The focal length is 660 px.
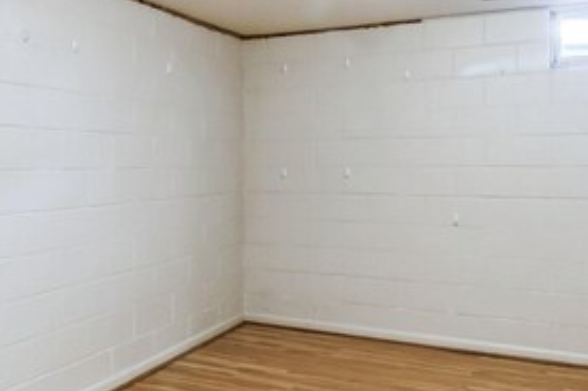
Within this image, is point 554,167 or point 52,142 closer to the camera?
point 52,142

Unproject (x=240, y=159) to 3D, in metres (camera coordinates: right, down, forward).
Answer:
(-0.48, -0.32, 5.72)

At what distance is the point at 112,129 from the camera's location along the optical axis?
405 cm

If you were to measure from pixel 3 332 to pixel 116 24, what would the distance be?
77.8 inches

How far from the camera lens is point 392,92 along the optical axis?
5.25 m

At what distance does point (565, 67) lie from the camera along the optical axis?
4.76m

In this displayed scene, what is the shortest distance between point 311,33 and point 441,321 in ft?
8.34

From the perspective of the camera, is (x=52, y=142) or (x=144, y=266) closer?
(x=52, y=142)

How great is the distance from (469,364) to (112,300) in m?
2.51

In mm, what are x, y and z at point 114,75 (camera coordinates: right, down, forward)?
(-1133, -751, 4062)

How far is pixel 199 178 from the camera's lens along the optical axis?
200 inches

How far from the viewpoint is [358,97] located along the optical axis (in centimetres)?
537

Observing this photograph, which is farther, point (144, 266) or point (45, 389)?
point (144, 266)

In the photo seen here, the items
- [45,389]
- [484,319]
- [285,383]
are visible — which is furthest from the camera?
[484,319]

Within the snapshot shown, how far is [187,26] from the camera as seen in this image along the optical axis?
16.0ft

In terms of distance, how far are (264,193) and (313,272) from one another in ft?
2.60

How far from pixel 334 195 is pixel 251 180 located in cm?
77

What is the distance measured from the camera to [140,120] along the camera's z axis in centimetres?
432

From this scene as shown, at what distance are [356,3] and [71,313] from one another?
2.80m

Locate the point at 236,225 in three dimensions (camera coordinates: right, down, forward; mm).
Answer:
(-509, 254, 5648)

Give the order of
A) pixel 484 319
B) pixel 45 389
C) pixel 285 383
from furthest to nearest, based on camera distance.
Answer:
pixel 484 319, pixel 285 383, pixel 45 389

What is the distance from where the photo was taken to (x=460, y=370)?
4.61m

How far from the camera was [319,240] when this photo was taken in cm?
554
